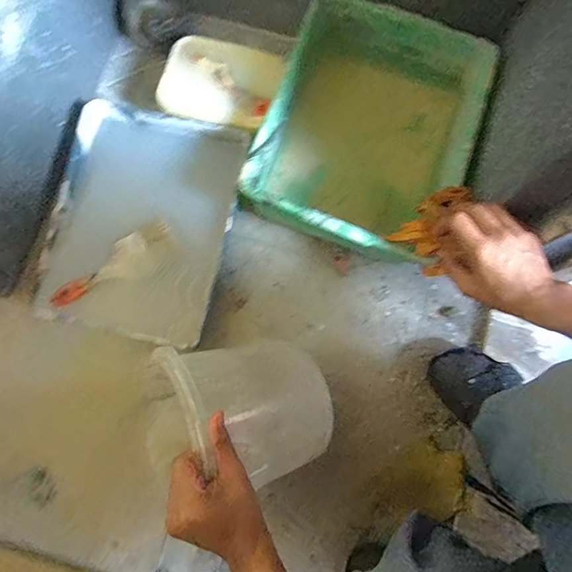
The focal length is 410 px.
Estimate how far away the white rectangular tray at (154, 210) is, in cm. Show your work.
Edge pixels: (168, 117), (114, 332)
True size ≈ 36.8 cm
Apparent size = √((168 - 114)² + (332 - 117)²) = 222 px
Depth = focal length · true size / apparent size = 410 · 36.8 / 222 = 68.0 cm
